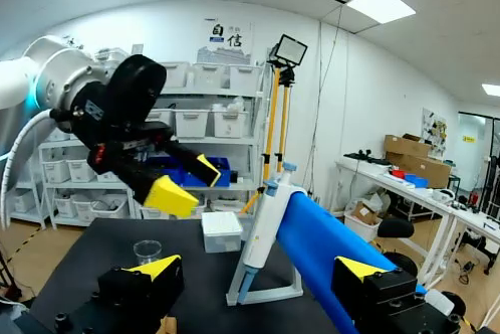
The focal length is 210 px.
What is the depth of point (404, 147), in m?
2.575
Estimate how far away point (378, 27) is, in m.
1.874
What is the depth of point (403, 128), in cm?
292.3
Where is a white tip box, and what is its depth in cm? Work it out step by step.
Position in the image: (220, 225)
Edge pixels: (203, 232), (241, 232)
Size in pixels = 241 - 203 = 38 px
Real size ≈ 10.2 cm
Depth = focal length * real size / size in pixels = 210 * 10.2 / 38 = 56.4 cm
